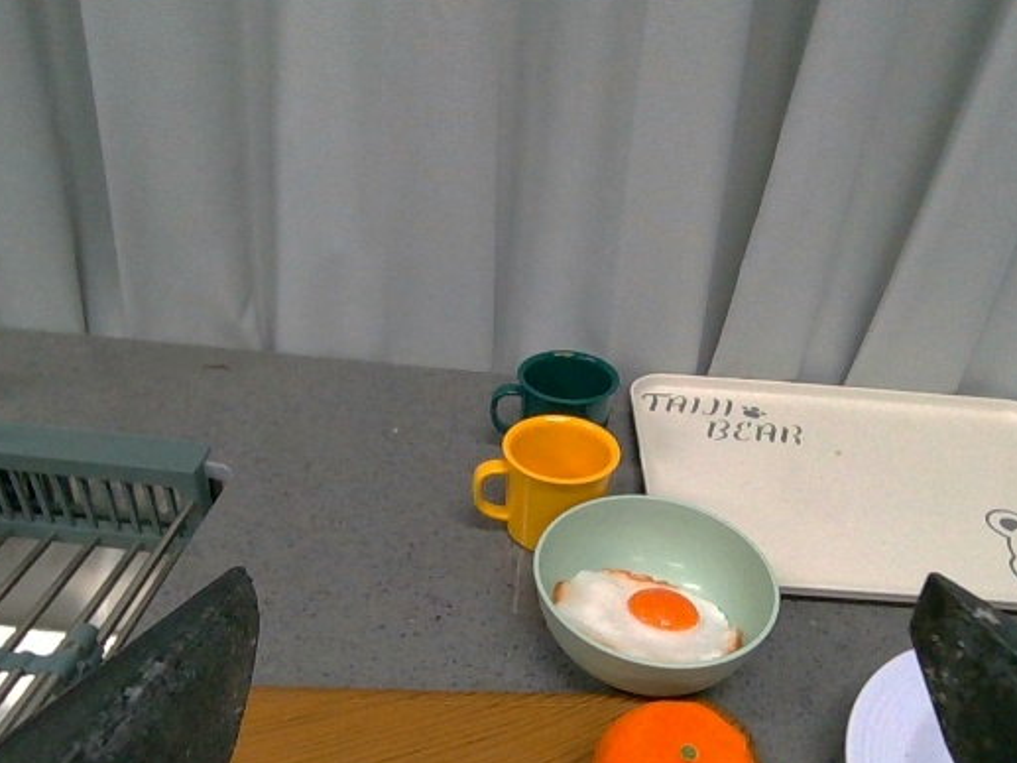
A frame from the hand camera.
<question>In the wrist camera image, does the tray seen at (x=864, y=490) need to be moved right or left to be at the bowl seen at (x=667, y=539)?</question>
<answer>left</answer>
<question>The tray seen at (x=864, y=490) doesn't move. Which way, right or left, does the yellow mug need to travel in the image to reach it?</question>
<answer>right</answer>
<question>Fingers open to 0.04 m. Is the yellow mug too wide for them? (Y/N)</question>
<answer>Y</answer>
